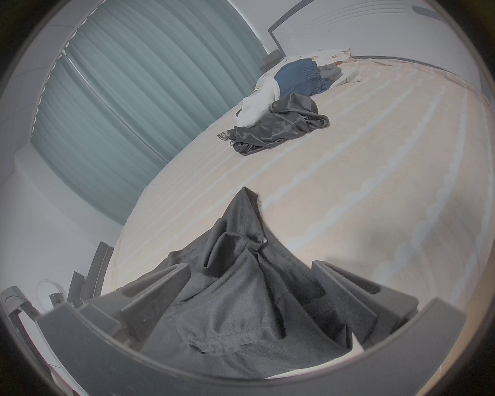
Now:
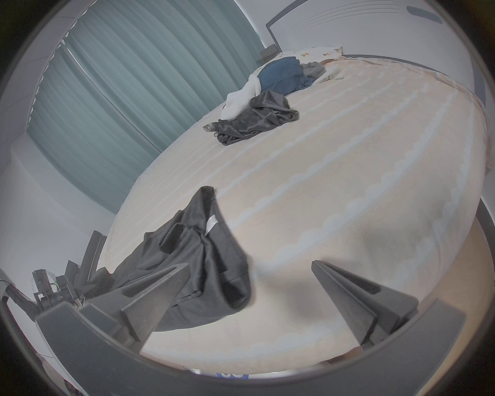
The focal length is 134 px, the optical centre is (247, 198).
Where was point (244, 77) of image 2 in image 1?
[248, 84]
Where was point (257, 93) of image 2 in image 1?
[277, 97]
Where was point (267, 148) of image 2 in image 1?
[302, 159]
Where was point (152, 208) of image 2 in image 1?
[162, 226]
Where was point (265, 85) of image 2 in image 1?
[283, 89]
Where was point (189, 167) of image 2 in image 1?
[202, 180]
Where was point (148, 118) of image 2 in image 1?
[154, 128]
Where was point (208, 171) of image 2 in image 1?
[229, 186]
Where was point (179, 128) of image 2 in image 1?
[185, 138]
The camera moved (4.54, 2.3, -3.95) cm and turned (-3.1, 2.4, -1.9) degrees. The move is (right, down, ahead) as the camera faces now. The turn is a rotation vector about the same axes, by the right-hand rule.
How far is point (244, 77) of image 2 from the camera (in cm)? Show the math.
Same point in image 1: (248, 84)
Lens distortion: too large to triangulate
Estimated depth ≈ 115.9 cm
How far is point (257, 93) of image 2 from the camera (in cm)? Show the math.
Same point in image 1: (277, 97)
Lens distortion: too large to triangulate
Estimated depth ≈ 32.1 cm
